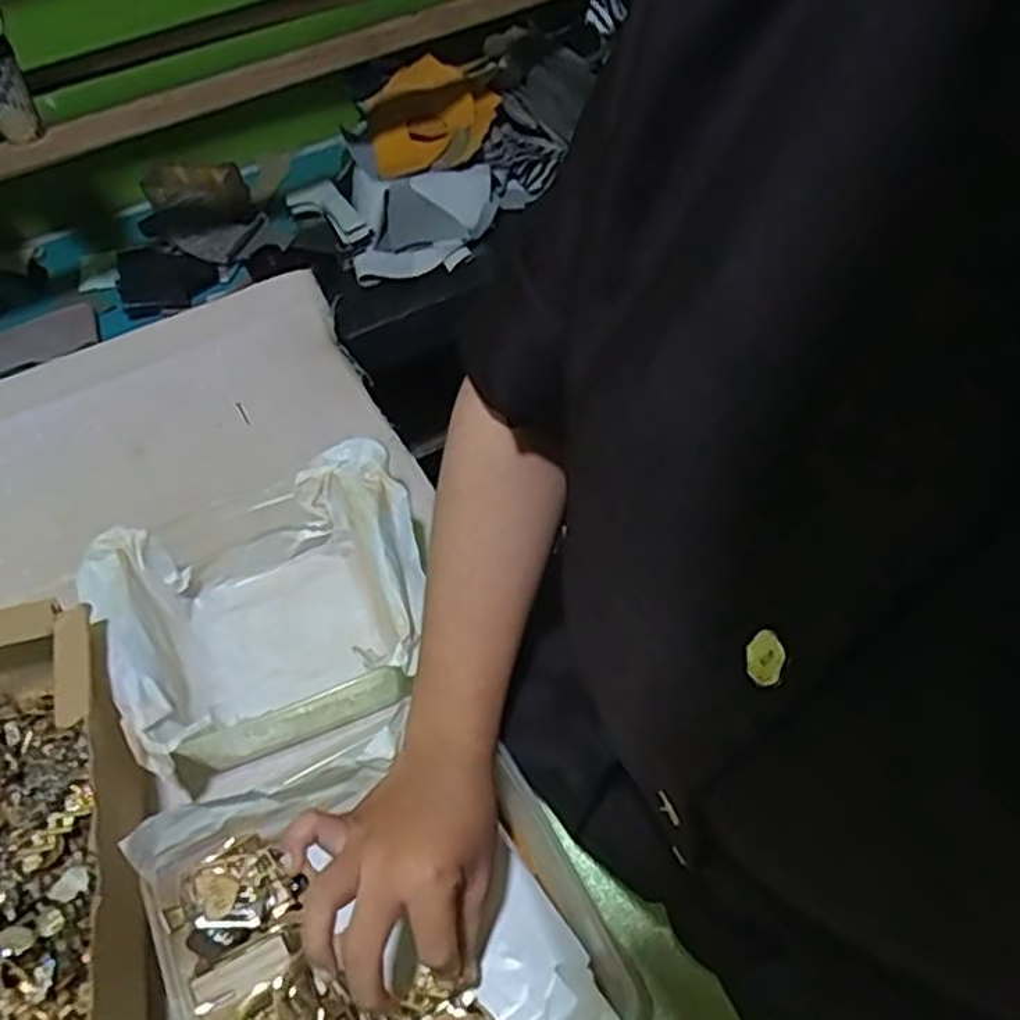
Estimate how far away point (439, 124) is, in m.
1.02
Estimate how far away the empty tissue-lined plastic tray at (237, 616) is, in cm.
53.9
